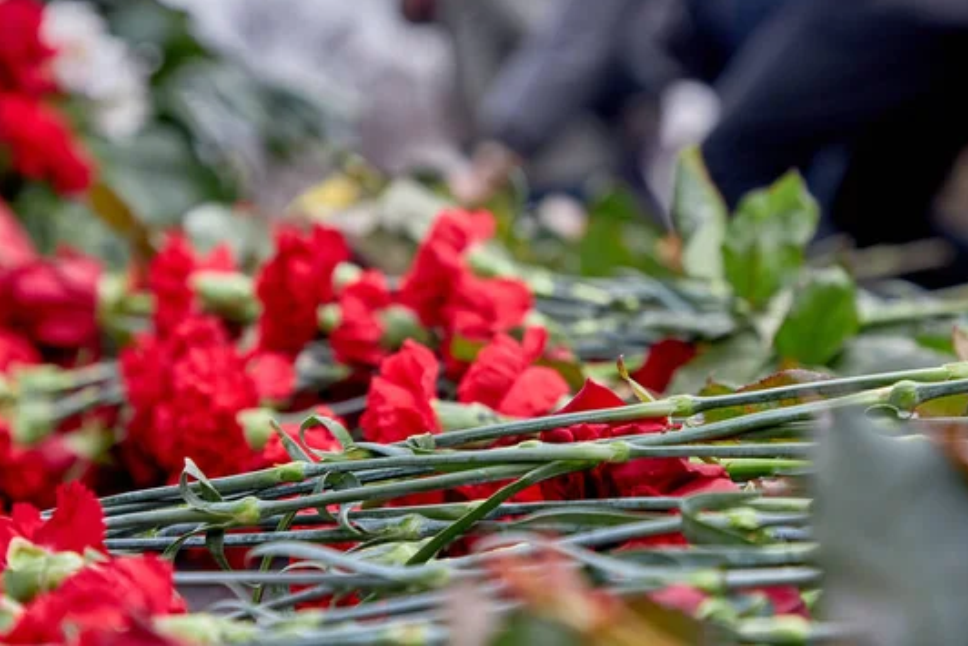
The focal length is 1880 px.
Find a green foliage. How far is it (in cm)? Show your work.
Location: (768, 239)
Edges: (743, 299), (797, 173)
Apparent span = √((797 − 743)² + (299 − 173)²) = 137 px
Physical span ≈ 6.7 cm
Distance from the camera = focal length × physical span ÷ apparent span = 1880 × 6.7 ÷ 137 = 91.9 cm
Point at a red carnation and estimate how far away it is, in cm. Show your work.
Location: (632, 470)
Edges: (544, 432), (732, 490)
Apparent span = √((732 − 544)² + (490 − 432)²) = 197 px
Physical span ≈ 7.1 cm
Distance from the camera = focal length × physical span ÷ apparent span = 1880 × 7.1 ÷ 197 = 67.8 cm
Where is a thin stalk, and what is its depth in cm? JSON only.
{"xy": [714, 403], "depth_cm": 68.9}
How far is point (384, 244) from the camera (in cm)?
111.0
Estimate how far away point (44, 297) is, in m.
1.047
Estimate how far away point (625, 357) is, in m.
0.905
